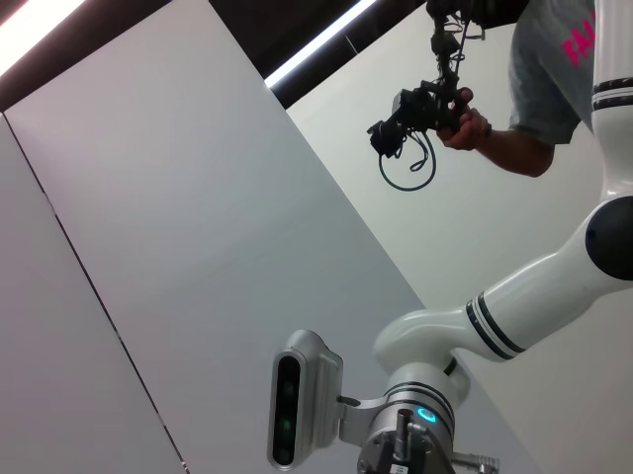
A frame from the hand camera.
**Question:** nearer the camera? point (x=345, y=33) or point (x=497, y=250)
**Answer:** Point (x=497, y=250).

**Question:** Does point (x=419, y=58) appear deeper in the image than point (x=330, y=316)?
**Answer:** Yep.

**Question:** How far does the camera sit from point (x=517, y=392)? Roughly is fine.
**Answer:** 8 ft.

